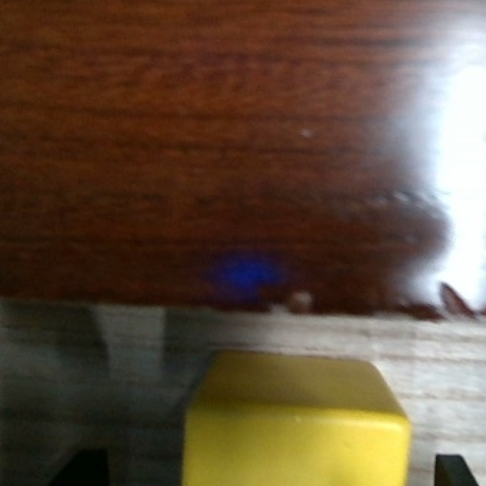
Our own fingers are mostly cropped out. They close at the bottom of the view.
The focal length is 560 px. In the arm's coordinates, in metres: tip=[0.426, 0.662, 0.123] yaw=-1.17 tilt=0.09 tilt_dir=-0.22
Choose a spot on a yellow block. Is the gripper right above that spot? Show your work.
Yellow block: at (296, 463)
Going straight down, the gripper lands at: (276, 467)
Error right in the image ≈ 0.005 m
Error up in the image ≈ 0.017 m
Image right, in the arm's axes = (cos(yaw), sin(yaw)) = (cos(-1.17), sin(-1.17)) = (0.390, -0.921)
Image up, in the arm's axes = (-sin(yaw), cos(yaw)) = (0.921, 0.390)
Move = error right · image right + error up · image up = 0.005 · (0.390, -0.921) + 0.017 · (0.921, 0.390) = (0.018, 0.002) m
Target = tip + move = (0.426, 0.662) + (0.018, 0.002) = (0.444, 0.664) m
Distance to move = √(0.018² + 0.002²) = 0.018 m
Lined up (within 0.02 m)? 0.018 < 0.02, so yes
